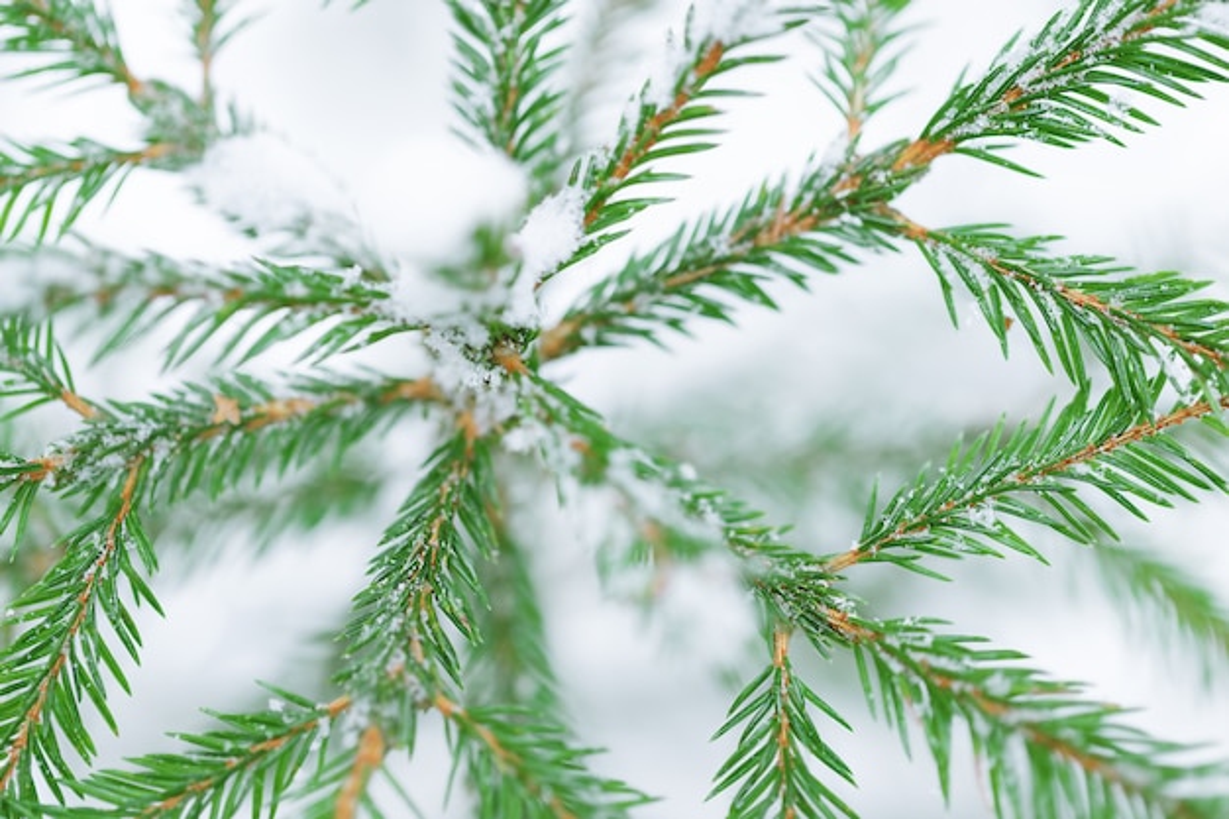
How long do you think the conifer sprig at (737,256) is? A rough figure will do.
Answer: Best guess, 10 centimeters.
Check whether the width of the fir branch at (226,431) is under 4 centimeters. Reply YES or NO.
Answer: YES.
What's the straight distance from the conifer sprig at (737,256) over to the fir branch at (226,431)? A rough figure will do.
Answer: 13 centimeters or so.
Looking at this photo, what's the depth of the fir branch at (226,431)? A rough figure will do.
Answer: The fir branch at (226,431) sits about 35 centimeters away.
